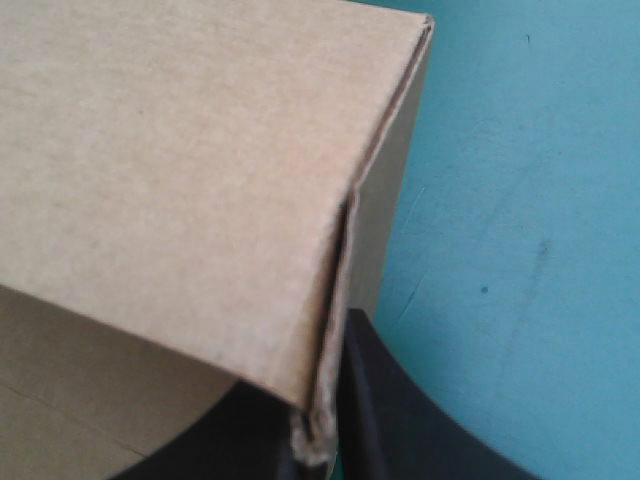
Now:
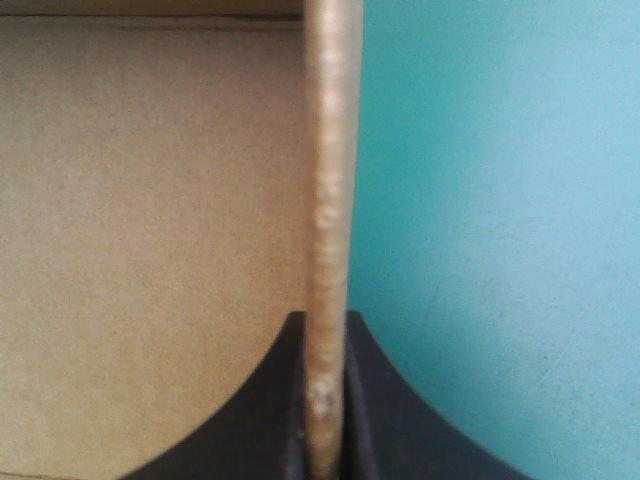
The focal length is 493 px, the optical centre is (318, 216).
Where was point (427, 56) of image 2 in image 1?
out of view
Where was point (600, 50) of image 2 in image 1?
out of view
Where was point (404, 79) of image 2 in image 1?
out of view
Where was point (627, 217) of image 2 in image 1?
out of view
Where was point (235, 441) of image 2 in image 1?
on the gripper
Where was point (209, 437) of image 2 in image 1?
on the gripper
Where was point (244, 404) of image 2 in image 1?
on the gripper
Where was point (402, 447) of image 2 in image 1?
on the gripper
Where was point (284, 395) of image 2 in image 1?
on the gripper
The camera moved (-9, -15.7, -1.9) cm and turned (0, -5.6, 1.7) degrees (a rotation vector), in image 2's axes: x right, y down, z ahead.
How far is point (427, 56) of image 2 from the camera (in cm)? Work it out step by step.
Match in image 1: out of view, so can't triangulate
Estimated depth ≈ 42.7 cm
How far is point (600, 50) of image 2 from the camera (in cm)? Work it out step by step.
Match in image 1: out of view, so can't triangulate
Estimated depth ≈ 37.8 cm
